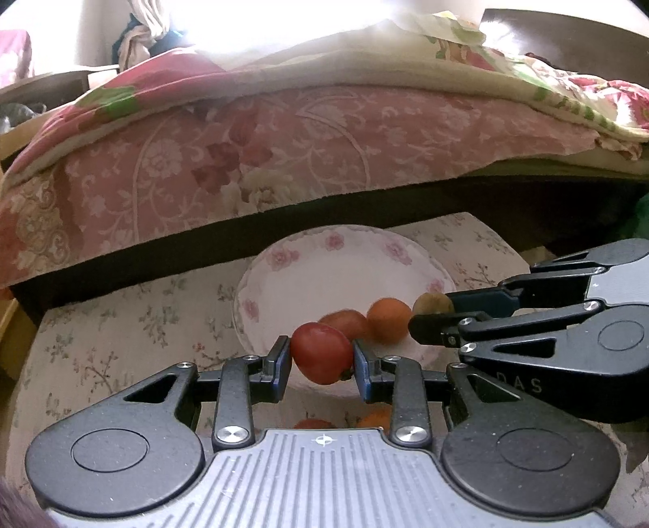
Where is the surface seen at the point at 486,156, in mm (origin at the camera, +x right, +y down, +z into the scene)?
(210, -151, 328)

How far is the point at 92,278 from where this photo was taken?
0.269 meters

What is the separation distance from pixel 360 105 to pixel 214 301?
9.72 inches

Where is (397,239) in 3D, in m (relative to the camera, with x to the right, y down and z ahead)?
(0.072, -0.034, 0.288)

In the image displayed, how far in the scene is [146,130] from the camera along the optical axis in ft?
0.763

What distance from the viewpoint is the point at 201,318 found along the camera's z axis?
26.3 cm

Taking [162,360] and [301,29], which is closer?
[162,360]

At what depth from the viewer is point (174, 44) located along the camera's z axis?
5.562 ft

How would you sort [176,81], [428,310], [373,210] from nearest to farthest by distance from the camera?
[428,310] < [176,81] < [373,210]

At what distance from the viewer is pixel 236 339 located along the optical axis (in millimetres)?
246

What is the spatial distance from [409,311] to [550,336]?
0.138 m

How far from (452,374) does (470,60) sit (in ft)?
2.317

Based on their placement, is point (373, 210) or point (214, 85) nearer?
point (214, 85)

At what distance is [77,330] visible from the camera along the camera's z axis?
0.243 meters

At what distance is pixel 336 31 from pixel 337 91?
8.3cm

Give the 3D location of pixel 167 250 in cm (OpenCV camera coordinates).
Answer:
(-16.2, -2.5, 28.6)

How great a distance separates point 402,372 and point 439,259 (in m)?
0.239

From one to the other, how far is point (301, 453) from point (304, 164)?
27.4cm

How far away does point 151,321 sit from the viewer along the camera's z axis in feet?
0.850

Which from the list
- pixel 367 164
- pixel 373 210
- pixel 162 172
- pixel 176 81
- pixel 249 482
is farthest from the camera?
pixel 373 210

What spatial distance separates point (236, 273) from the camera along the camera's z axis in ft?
0.999

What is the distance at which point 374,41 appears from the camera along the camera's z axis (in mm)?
271
